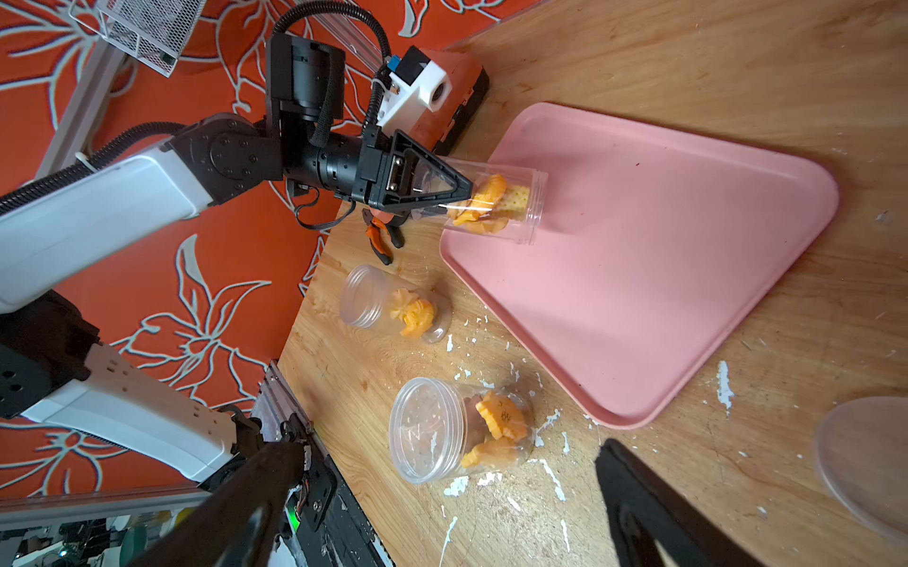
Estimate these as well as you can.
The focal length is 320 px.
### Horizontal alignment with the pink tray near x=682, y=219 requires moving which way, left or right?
Right

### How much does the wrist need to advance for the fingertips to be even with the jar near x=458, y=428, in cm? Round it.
~9 cm

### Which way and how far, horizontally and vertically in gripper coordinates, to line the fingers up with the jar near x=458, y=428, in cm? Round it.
Right: 1 cm; down: 9 cm

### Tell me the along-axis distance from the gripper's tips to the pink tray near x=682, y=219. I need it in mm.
~189 mm

